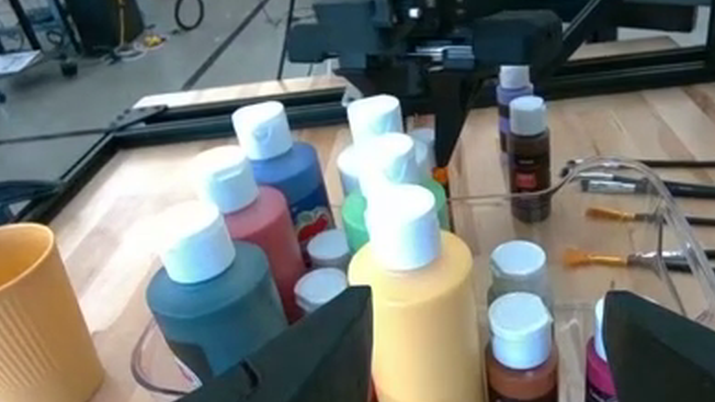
If this photo were turned upside down, would the yellow bottle at <412, 261> show up to the left or right of the blue bottle at <285, 160>?
Answer: left
If you stood behind the lens, would the blue bottle at <285, 160> be on your right compared to the white cap at <517, 316>?
Answer: no
